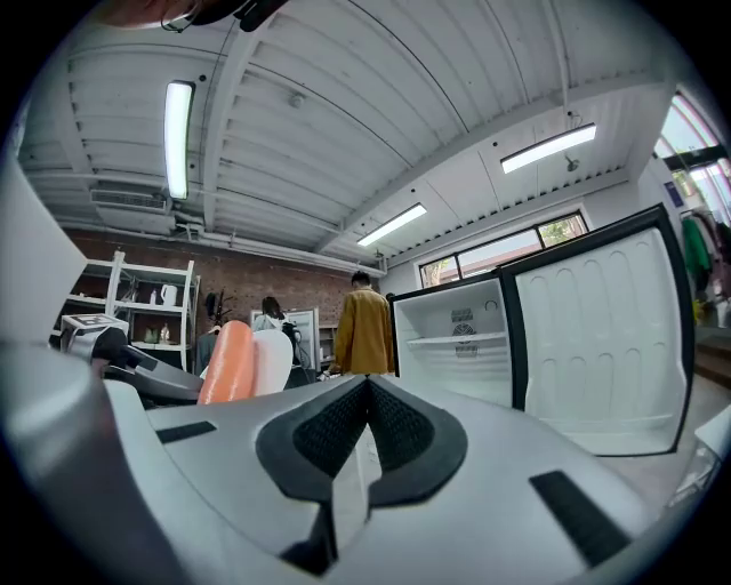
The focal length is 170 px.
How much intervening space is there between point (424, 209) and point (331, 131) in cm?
135.0

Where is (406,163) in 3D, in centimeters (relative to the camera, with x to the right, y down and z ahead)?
(42.7, -143.1, 168.6)

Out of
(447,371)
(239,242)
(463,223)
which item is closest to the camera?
(447,371)

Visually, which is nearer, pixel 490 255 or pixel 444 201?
pixel 444 201

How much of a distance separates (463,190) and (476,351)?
2.425m

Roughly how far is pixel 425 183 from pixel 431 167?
452 millimetres

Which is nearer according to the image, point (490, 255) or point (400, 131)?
point (400, 131)

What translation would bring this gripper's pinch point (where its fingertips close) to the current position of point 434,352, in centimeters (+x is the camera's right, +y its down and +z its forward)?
(29.9, 22.5, 60.4)

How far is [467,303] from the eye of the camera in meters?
0.637

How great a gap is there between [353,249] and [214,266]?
265.3cm

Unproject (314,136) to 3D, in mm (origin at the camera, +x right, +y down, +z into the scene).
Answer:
(-512, -1459, 1282)

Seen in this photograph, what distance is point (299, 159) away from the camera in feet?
4.942

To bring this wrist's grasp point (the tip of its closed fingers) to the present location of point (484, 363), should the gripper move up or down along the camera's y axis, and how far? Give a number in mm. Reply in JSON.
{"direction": "down", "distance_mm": 229}

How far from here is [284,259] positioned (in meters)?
2.961

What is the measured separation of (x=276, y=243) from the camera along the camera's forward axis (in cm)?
311.0

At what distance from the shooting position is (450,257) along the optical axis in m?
3.497

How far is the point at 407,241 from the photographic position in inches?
140.93

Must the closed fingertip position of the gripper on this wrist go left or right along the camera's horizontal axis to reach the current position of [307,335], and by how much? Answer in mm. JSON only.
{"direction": "left", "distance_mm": 760}

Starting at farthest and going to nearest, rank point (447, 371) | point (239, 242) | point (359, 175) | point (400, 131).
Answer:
1. point (239, 242)
2. point (359, 175)
3. point (400, 131)
4. point (447, 371)

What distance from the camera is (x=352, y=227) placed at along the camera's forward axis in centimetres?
253.5

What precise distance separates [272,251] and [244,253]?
496mm

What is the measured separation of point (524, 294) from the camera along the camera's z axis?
0.978ft

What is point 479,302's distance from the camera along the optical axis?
0.605m

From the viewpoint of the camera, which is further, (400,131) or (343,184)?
(343,184)

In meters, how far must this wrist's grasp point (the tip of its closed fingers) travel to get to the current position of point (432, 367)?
0.719

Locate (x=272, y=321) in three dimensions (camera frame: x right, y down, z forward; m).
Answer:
(-0.935, 0.312, 1.536)

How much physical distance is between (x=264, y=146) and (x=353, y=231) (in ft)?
6.360
